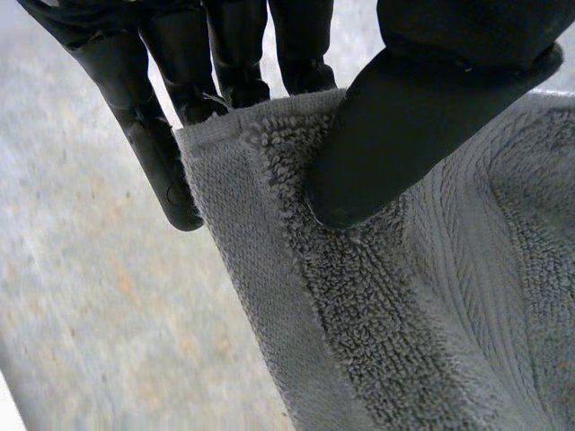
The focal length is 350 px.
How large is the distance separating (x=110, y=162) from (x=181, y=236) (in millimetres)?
193

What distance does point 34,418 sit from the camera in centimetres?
54.8

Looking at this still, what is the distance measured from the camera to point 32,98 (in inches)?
25.65

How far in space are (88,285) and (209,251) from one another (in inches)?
8.40

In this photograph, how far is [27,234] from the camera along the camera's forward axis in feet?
1.99

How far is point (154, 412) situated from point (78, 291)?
0.793ft

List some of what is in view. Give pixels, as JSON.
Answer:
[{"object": "towel", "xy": [385, 340]}]

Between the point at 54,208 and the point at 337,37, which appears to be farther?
the point at 337,37

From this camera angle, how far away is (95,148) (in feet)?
2.16

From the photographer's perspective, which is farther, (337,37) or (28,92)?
(337,37)

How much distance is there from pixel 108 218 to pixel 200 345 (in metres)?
0.28

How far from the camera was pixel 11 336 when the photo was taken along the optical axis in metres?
0.57

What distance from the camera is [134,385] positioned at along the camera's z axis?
1.918 ft

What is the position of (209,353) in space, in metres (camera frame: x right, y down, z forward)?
(-0.138, 0.237, 0.618)

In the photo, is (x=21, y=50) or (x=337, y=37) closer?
(x=21, y=50)

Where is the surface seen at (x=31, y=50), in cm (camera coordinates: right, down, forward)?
(-48.8, -32.0, 66.6)

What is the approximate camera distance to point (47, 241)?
610mm

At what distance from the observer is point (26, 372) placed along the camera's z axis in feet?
1.84
